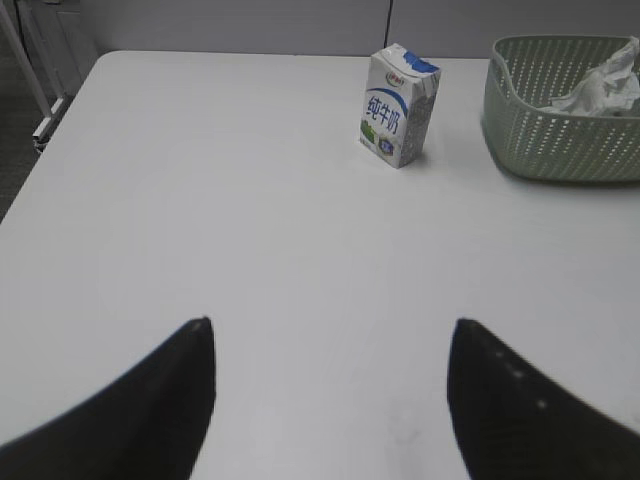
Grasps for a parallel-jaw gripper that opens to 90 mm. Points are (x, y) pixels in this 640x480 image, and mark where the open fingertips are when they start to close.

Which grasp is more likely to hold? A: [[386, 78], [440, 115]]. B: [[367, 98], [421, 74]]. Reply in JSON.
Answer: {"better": "B", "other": "finger_hits_object"}

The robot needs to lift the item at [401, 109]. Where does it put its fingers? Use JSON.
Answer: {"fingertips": [[355, 85], [442, 90]]}

